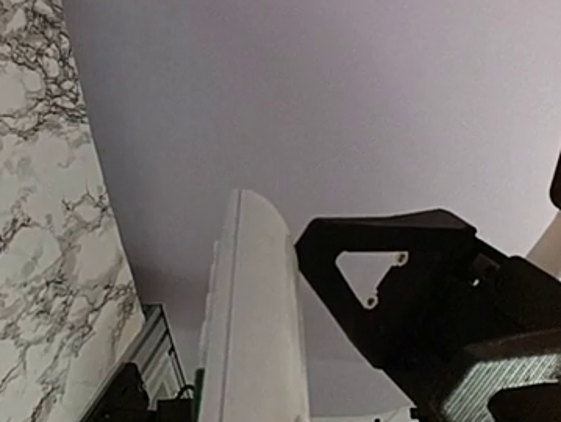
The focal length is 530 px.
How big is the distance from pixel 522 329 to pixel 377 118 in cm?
43.8

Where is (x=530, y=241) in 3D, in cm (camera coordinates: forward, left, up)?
(60.3, -30.8, -3.9)

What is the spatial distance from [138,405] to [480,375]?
0.582 m

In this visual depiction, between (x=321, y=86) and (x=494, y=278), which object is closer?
(x=494, y=278)

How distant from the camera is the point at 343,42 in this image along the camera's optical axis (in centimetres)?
55.6

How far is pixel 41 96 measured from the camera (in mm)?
497

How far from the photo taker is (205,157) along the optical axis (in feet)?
2.055

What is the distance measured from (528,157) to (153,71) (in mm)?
452

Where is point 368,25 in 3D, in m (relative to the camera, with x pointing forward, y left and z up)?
(0.546, -0.097, 0.200)

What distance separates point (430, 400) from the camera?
107mm

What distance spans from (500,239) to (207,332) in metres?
0.581

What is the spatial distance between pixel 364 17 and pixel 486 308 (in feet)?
1.421

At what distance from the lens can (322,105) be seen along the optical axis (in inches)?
23.00

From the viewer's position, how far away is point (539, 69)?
0.532m

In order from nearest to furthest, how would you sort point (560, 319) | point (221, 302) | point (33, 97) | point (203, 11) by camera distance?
point (221, 302) → point (560, 319) → point (33, 97) → point (203, 11)

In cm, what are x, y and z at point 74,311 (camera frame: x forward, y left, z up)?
(52.3, 21.6, -10.8)

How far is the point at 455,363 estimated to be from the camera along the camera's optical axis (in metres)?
0.105

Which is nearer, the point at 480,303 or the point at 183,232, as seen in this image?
the point at 480,303

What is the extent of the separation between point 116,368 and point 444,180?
1.451 ft

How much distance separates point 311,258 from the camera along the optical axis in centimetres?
16.2

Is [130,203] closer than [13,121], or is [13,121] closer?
[13,121]

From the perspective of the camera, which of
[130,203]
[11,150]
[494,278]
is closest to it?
[494,278]

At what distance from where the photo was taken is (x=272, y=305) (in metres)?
0.107
